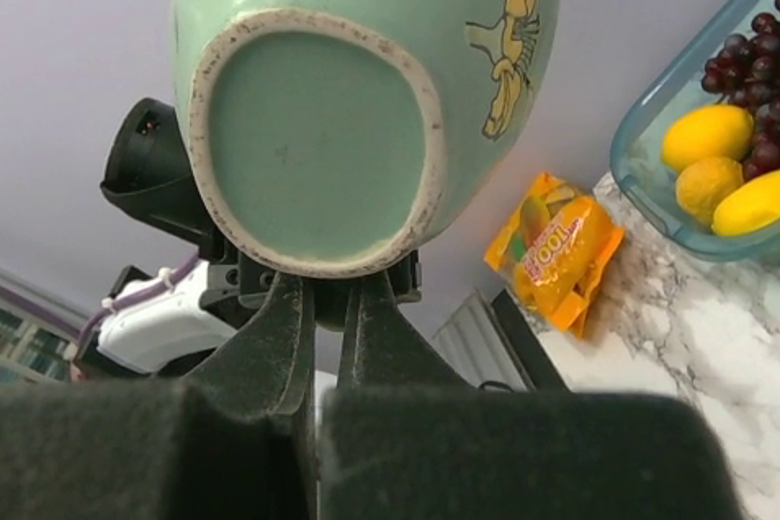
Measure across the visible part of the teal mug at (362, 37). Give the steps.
Actual size ≈ 6.6 cm
Endpoints: (174, 0), (542, 73)
Size in pixels = √((542 − 174)² + (73 − 0)²) = 375 px
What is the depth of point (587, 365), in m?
0.638
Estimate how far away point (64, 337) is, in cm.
75.2
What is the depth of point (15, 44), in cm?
65.2
